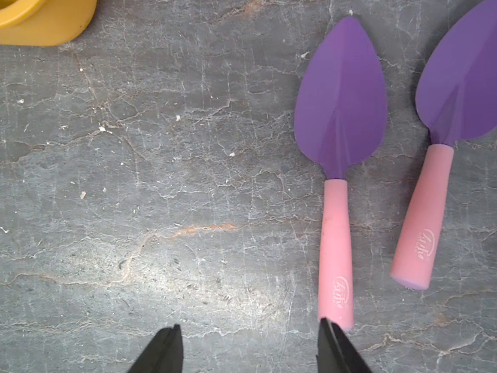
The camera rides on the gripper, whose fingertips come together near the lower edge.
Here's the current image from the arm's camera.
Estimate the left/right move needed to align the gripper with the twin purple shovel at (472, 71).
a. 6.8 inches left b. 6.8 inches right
b
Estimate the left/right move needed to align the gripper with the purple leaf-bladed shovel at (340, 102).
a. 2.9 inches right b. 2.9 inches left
a
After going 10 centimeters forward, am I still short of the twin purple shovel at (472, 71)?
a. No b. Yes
b
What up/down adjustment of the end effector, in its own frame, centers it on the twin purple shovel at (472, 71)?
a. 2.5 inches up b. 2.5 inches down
a
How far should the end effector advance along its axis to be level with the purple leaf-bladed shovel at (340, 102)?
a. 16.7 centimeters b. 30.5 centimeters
a
